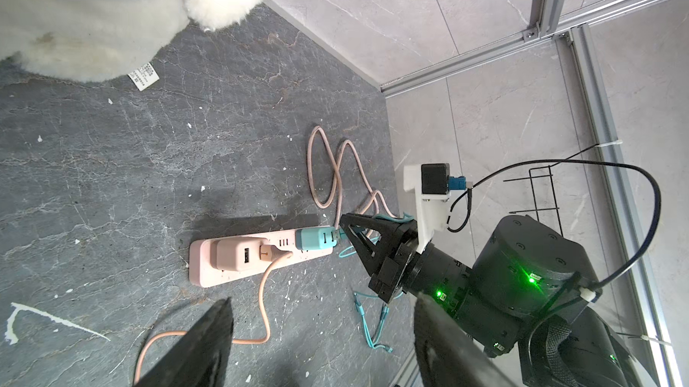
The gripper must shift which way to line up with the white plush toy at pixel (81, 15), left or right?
Left.

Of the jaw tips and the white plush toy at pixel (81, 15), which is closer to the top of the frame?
The white plush toy at pixel (81, 15).

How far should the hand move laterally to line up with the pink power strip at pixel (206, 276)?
Left by 11.6 cm.

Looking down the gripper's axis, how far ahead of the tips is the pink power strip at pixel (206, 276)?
Approximately 11.9 cm.

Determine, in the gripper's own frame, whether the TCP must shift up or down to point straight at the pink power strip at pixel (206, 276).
Down.

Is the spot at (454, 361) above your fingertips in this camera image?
No.

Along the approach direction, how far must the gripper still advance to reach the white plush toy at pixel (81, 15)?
Approximately 11.7 cm.

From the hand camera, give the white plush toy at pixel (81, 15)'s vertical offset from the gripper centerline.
Up by 9.7 cm.

